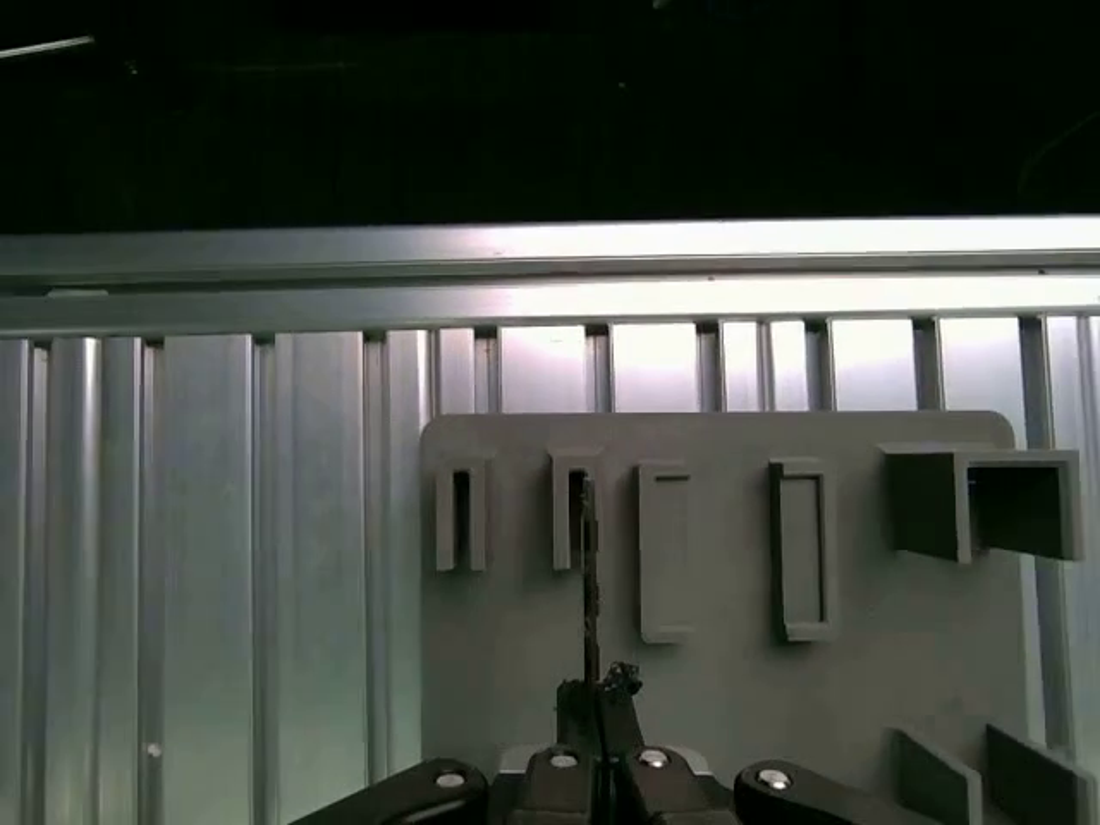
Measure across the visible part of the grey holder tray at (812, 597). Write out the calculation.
True size ~ 20.6 cm
Edge pixels: (423, 617), (1021, 617)
Apparent size = 1021 - 423 = 598 px
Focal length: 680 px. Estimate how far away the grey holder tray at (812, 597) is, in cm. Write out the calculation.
Depth = focal length * true size / apparent size = 680 * 20.6 / 598 = 23.4 cm
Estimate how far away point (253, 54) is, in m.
1.012
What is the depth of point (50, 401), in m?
0.238
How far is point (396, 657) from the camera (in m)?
0.234
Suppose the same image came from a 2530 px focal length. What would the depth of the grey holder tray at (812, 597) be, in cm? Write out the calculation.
Depth = focal length * true size / apparent size = 2530 * 20.6 / 598 = 87.2 cm
